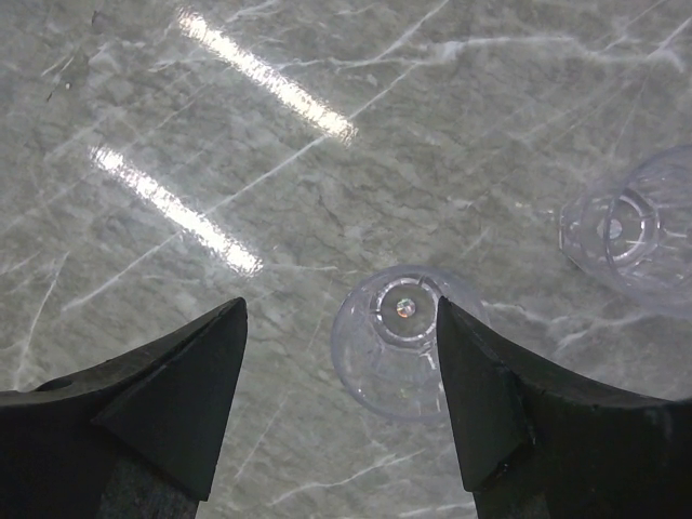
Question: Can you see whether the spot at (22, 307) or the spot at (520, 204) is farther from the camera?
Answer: the spot at (22, 307)

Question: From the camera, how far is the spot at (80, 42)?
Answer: 31.5 centimeters

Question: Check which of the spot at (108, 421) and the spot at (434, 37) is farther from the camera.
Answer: the spot at (434, 37)

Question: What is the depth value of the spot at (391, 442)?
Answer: 31.8 centimeters

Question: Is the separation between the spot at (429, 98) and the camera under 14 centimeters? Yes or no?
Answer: no

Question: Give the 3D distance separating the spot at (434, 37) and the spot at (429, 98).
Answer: 4.1 centimeters

